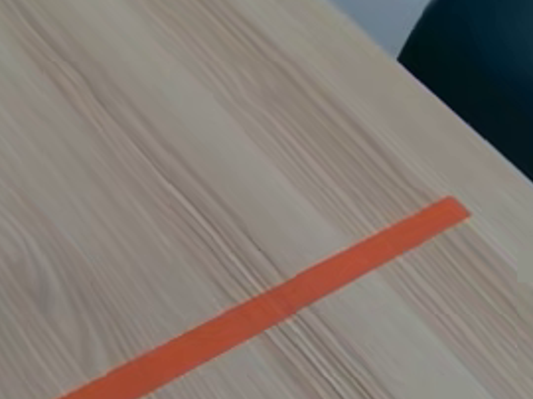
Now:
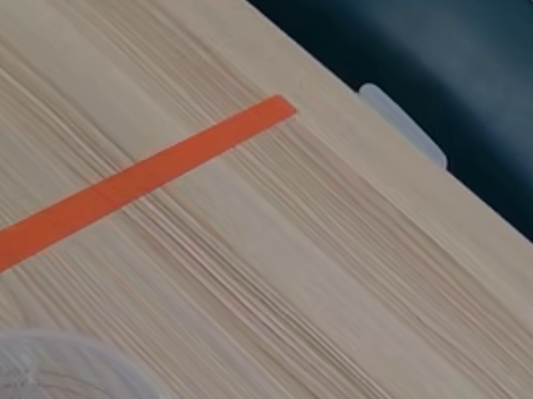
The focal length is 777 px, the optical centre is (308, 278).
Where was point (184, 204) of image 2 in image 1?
[330, 324]
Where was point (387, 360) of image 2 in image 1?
out of view
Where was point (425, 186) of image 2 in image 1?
out of view
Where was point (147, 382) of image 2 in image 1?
out of view
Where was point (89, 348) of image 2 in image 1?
out of view
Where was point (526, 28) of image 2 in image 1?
out of view
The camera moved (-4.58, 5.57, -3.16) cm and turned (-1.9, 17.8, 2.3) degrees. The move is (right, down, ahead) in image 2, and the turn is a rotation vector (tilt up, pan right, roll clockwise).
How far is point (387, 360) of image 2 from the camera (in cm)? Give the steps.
In image 1: out of view, so can't triangulate
Depth by eye ≈ 43.1 cm
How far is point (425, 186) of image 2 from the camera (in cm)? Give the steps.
In image 1: out of view, so can't triangulate
Depth by eye ≈ 54.1 cm
